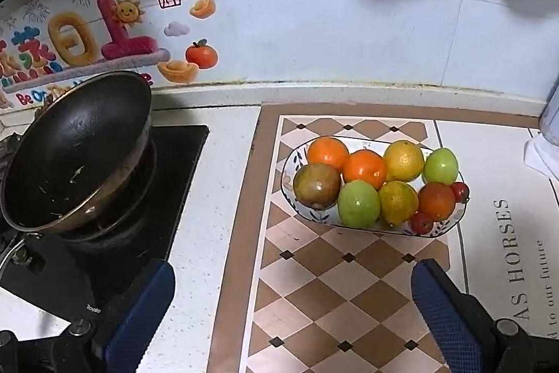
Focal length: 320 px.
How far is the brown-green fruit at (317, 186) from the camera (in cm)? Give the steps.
True span ~ 6.2 cm
Endpoints: (317, 163), (317, 209)
Apparent span = 209 - 163 = 46 px
Distance from the camera = focal length * true span / apparent span = 320 * 6.2 / 46 = 43.1 cm
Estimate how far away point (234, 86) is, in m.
0.584
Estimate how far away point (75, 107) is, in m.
0.487
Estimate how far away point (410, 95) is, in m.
0.555
